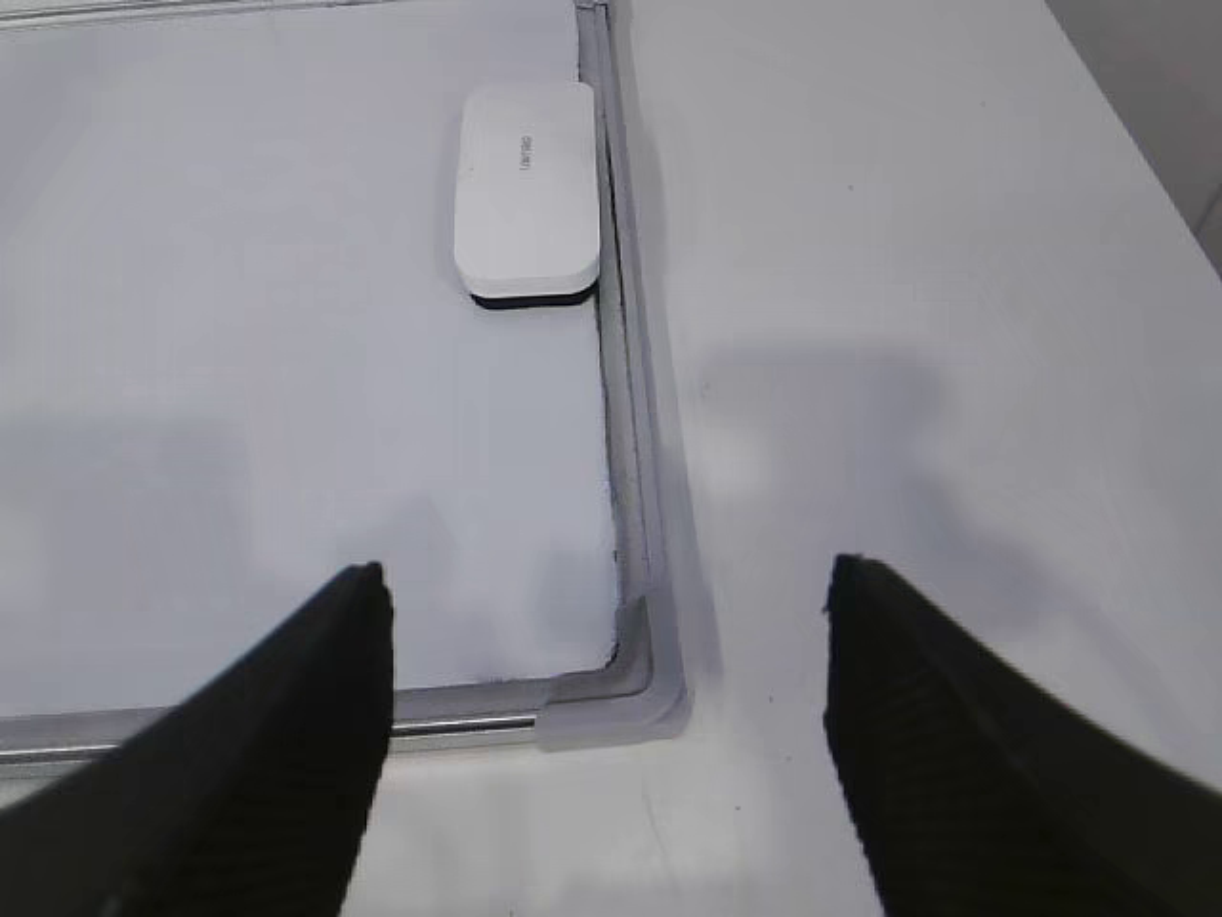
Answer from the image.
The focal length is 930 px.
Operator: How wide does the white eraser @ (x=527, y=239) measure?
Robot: ~0.060 m
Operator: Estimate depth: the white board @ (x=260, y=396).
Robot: ~0.379 m
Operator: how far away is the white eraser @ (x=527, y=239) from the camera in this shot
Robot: ~0.388 m
